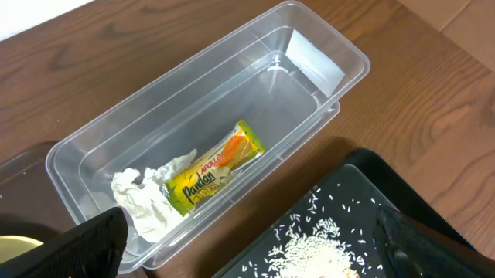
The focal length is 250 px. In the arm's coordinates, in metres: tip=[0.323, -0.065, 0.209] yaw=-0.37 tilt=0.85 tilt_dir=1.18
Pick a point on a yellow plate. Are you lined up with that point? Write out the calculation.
Yellow plate: pixel (16, 244)
Spot straight below the gripper: (240, 244)
Offset right in the picture ≈ -0.237 m
Offset up in the picture ≈ -0.004 m
Picture right, in the arm's axes = (cos(yaw), sin(yaw)) = (cos(-0.37), sin(-0.37)) = (0.932, -0.362)
Picture up, in the arm's axes = (-sin(yaw), cos(yaw)) = (0.362, 0.932)
Move = offset right × picture right + offset up × picture up = -0.237 × (0.932, -0.362) + (-0.004) × (0.362, 0.932) = (-0.222, 0.082) m
Goal = tip + move = (0.323, -0.065) + (-0.222, 0.082) = (0.101, 0.017) m
Distance to move = √((-0.222)² + 0.082²) = 0.237 m
Lined up (within 0.02 m)? 0.237 ≥ 0.02, so no
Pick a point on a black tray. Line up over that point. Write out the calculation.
Black tray: pixel (365, 181)
Spot straight below the gripper: (240, 244)
Offset right in the picture ≈ 0.159 m
Offset up in the picture ≈ 0.074 m
Picture right, in the arm's axes = (cos(yaw), sin(yaw)) = (cos(-0.37), sin(-0.37)) = (0.932, -0.362)
Picture up, in the arm's axes = (-sin(yaw), cos(yaw)) = (0.362, 0.932)
Move = offset right × picture right + offset up × picture up = 0.159 × (0.932, -0.362) + 0.074 × (0.362, 0.932) = (0.175, 0.011) m
Goal = tip + move = (0.323, -0.065) + (0.175, 0.011) = (0.498, -0.054) m
Distance to move = √(0.175² + 0.011²) = 0.175 m
Lined up before moving (within 0.02 m)? 0.175 ≥ 0.02, so no
